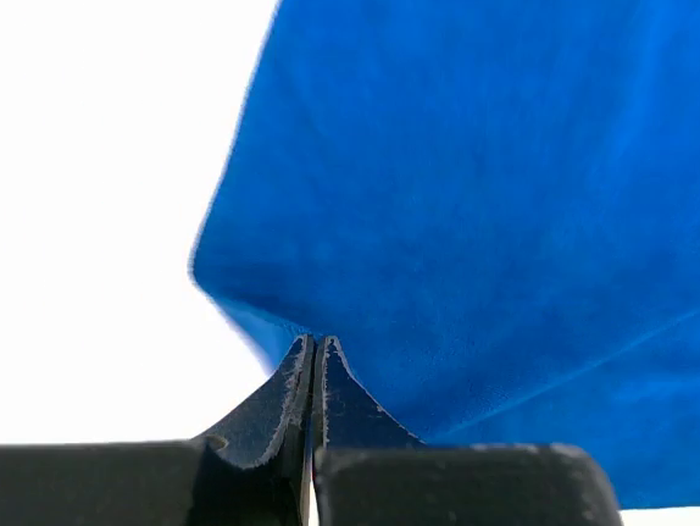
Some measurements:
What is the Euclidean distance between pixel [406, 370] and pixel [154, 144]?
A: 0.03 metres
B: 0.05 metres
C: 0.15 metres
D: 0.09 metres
C
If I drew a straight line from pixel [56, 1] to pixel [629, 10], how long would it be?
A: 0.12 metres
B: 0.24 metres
B
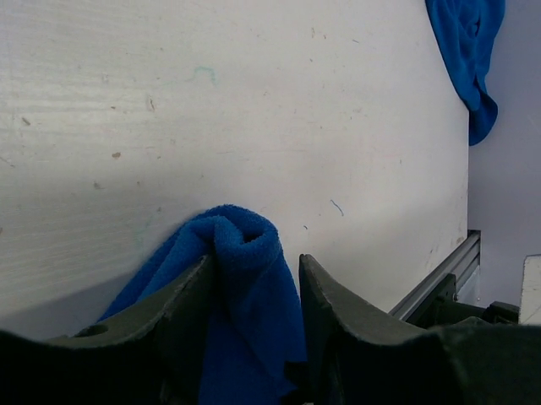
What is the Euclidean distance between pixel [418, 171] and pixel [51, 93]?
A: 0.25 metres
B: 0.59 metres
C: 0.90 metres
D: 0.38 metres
D
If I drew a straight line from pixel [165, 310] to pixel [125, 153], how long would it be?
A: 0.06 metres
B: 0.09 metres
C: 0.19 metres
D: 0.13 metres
B
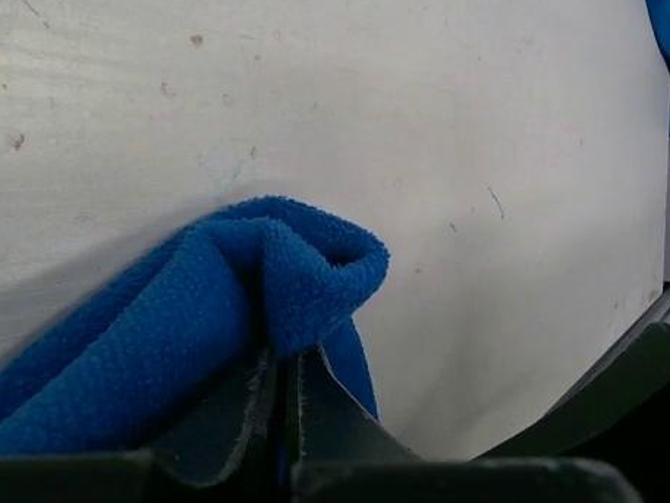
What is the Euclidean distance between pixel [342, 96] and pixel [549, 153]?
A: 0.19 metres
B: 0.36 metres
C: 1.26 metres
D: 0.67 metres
A
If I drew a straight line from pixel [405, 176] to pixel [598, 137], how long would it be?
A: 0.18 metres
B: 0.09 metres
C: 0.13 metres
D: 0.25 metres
D
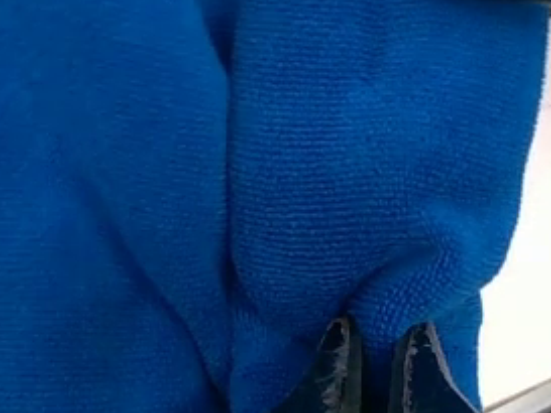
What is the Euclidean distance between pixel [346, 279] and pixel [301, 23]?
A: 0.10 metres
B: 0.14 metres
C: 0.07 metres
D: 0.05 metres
D
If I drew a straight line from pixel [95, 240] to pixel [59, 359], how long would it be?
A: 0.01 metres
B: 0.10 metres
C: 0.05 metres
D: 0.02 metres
D
